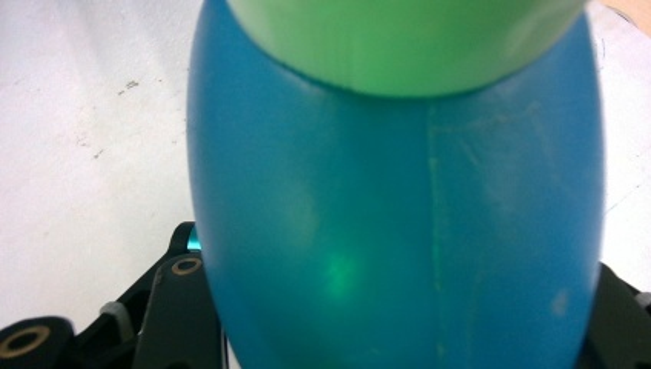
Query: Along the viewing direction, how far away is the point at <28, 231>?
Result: 20.9cm
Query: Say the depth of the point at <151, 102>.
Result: 24.3cm
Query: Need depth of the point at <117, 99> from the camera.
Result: 24.5cm
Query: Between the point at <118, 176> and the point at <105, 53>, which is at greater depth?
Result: the point at <105, 53>
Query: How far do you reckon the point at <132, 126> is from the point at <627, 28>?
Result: 37.5cm
